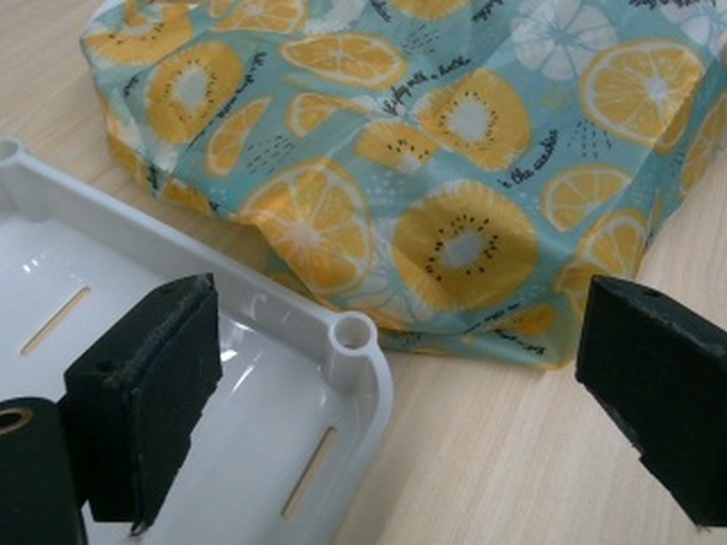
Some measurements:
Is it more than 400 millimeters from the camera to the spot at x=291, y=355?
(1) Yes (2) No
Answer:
(2)
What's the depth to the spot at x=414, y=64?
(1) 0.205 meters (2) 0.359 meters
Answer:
(1)
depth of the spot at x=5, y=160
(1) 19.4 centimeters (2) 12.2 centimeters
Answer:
(1)
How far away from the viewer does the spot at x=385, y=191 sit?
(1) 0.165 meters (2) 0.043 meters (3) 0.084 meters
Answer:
(1)
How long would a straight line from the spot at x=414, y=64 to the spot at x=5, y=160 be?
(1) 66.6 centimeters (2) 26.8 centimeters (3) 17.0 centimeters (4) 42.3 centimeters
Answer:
(3)
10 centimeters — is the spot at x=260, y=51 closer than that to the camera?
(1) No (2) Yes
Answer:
(1)
